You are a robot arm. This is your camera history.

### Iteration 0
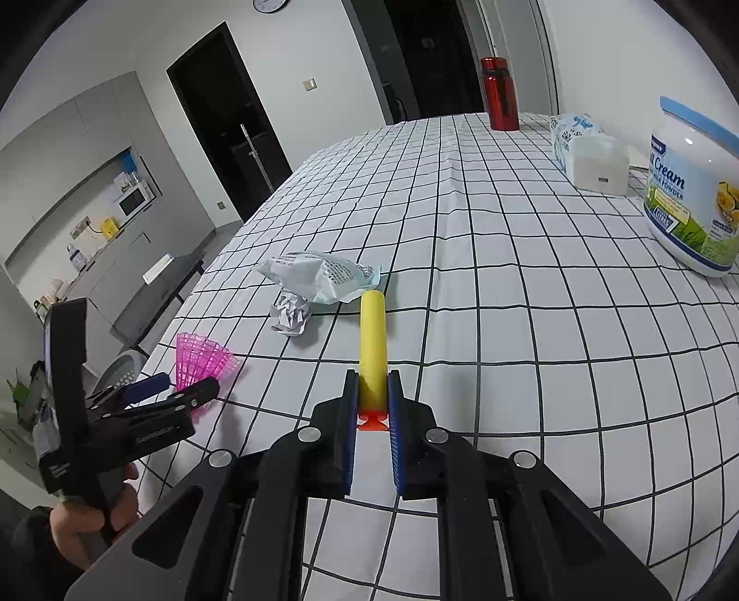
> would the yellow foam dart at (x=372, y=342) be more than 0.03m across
No

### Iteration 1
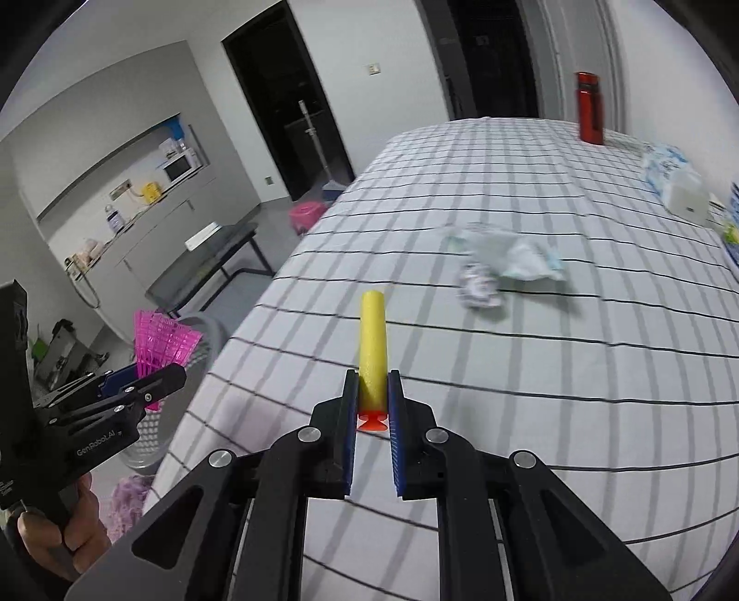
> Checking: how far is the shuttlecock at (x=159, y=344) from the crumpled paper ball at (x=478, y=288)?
0.235m
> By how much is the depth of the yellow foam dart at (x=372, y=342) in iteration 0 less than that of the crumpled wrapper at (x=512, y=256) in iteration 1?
0.071m
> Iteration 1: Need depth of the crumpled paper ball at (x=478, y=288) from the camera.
0.206m
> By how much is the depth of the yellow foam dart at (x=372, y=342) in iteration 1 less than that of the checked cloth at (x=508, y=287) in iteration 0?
0.076m
